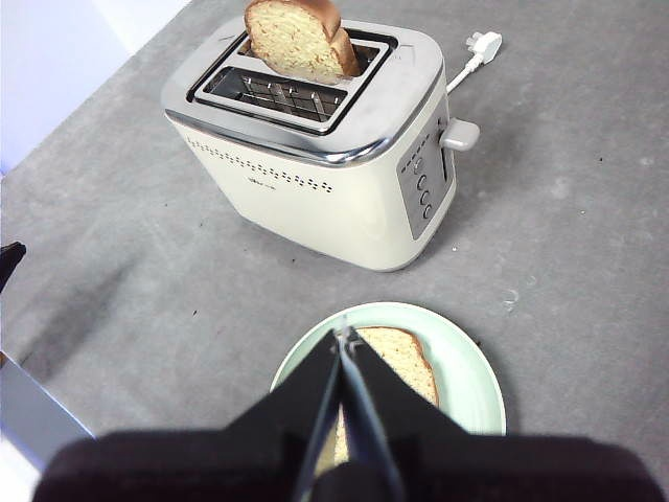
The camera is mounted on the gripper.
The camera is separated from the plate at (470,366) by 15.9 inches.
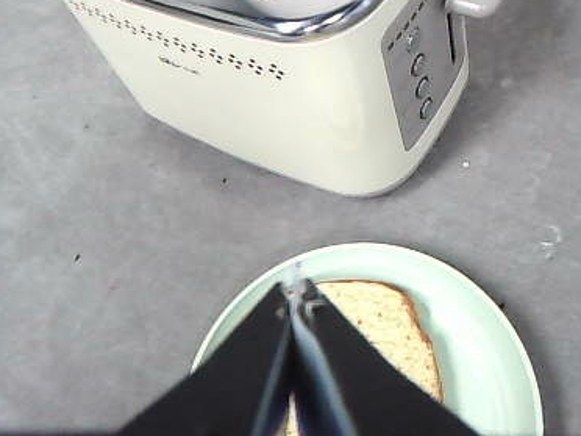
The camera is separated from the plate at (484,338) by 16.2 inches.
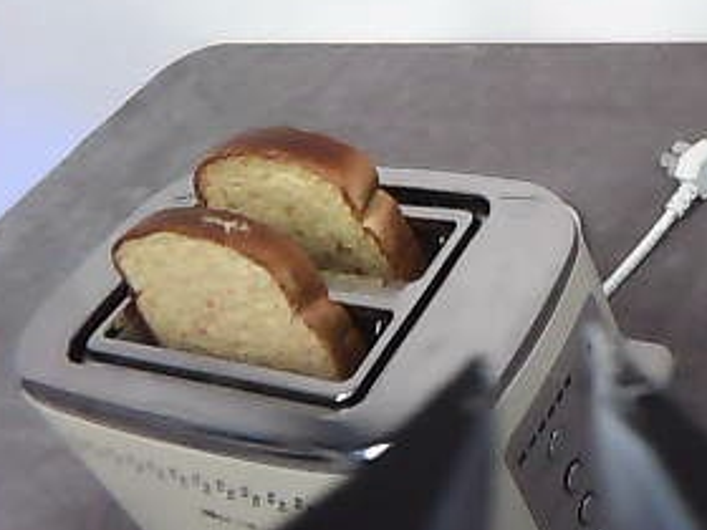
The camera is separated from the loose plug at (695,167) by 27.4 inches.
